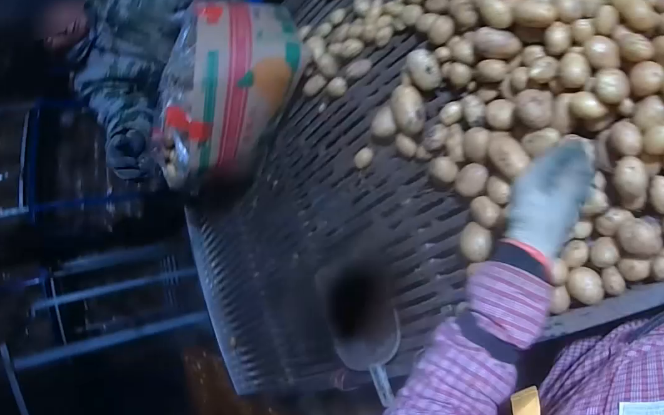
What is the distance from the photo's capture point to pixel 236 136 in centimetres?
86.3

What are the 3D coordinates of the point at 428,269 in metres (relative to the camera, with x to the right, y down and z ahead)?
(0.177, 0.114, 0.686)

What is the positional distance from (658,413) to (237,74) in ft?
2.814

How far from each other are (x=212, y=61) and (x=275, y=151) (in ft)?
1.108

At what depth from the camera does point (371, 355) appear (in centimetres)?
72.7

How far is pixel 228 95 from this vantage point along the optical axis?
79.3 centimetres

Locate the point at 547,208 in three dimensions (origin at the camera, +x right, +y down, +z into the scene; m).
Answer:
(0.214, -0.003, 0.341)

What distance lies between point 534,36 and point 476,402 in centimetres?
50.3

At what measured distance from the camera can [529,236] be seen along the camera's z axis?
0.349 m

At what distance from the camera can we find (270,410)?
196.1 cm

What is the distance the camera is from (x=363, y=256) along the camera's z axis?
2.665ft

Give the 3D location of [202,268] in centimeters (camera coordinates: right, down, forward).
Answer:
(-50.6, 21.2, 140.7)

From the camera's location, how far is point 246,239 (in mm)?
1189

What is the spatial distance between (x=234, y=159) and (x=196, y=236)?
0.630 m

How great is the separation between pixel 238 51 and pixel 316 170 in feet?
1.106

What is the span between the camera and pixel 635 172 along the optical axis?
348 millimetres

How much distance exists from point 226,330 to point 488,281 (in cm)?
118.7

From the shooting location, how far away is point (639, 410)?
16.3 centimetres
